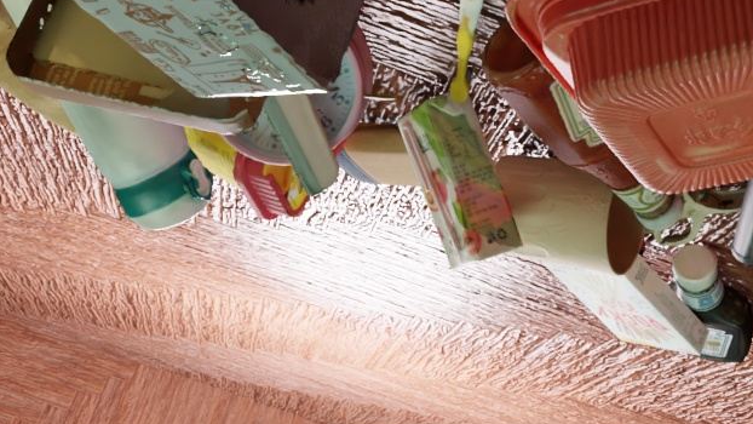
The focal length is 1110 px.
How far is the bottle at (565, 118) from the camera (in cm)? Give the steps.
Edges: (487, 44), (669, 228)
Real size: about 17.0 cm
Apparent size = sqrt((669 - 487)^2 + (228 - 44)^2) = 259 px
Distance = focal length * real size / apparent size = 1110 * 17.0 / 259 = 72.9 cm
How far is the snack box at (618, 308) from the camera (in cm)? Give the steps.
Edges: (544, 264), (700, 353)
Real size: about 15.5 cm
Apparent size = sqrt((700 - 544)^2 + (353 - 264)^2) = 180 px
Distance = focal length * real size / apparent size = 1110 * 15.5 / 180 = 95.6 cm
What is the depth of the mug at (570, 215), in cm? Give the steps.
Edges: (496, 162), (632, 268)
Real size: about 13.4 cm
Apparent size = sqrt((632 - 496)^2 + (268 - 162)^2) = 172 px
Distance = focal length * real size / apparent size = 1110 * 13.4 / 172 = 86.5 cm
